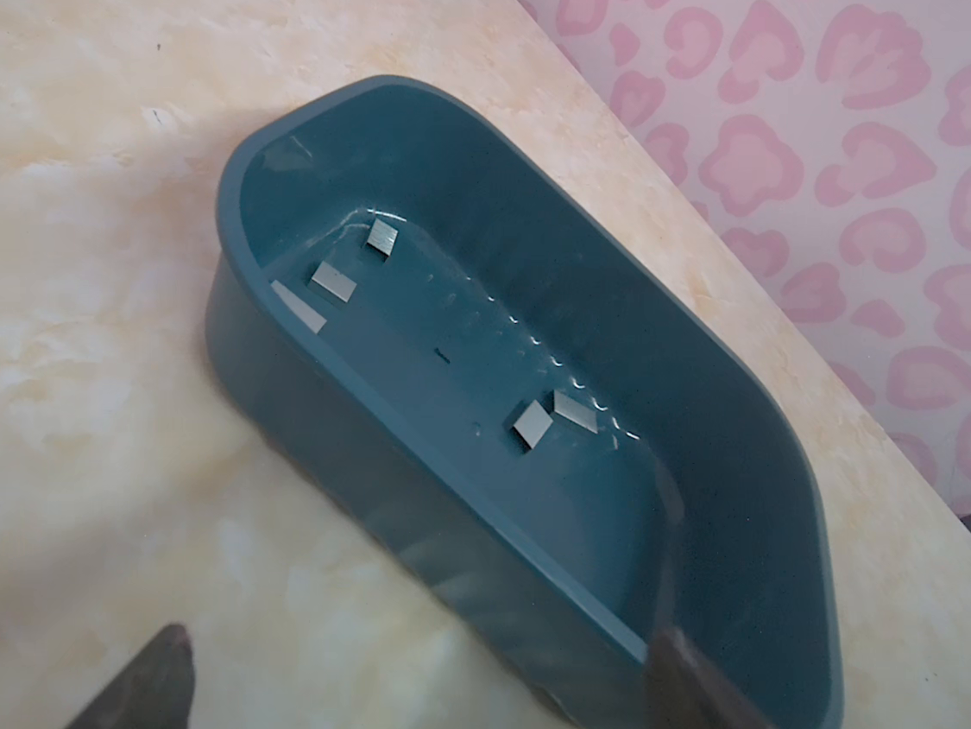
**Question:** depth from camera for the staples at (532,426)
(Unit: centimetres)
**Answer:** 25.9cm

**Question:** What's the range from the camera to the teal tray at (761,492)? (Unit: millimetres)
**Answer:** 245mm

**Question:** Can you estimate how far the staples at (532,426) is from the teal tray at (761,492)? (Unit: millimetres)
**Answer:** 99mm

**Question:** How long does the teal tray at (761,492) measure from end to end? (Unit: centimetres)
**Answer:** 23.8cm

